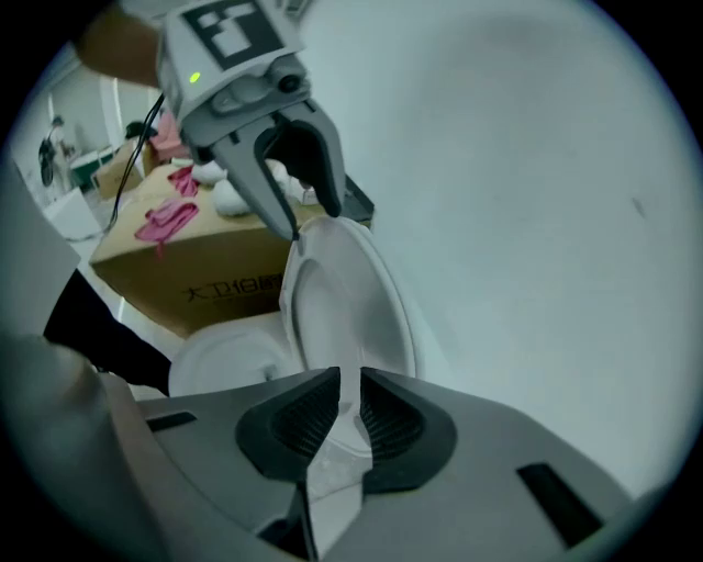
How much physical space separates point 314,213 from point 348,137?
14.40 inches

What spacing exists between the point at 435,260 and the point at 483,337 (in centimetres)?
18.1

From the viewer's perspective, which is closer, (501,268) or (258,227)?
(501,268)

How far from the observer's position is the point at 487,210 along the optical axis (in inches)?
8.61

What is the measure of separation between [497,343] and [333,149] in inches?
14.76

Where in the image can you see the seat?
(330,296)

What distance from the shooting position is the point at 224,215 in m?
0.360

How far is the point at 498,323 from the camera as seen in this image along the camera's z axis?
0.752 ft

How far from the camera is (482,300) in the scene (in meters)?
0.252

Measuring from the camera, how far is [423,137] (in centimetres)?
27.8

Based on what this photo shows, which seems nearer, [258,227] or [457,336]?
[457,336]

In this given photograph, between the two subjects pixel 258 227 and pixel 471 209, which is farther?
pixel 258 227

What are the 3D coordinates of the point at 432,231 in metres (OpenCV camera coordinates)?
(0.171, -0.109, 0.325)

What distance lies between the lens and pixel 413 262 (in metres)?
0.383

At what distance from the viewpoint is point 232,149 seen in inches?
3.16

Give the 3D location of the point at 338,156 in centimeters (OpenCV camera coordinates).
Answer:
(-1.2, -11.9, 13.5)

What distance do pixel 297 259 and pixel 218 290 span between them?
381 mm

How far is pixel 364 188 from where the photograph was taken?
0.497m
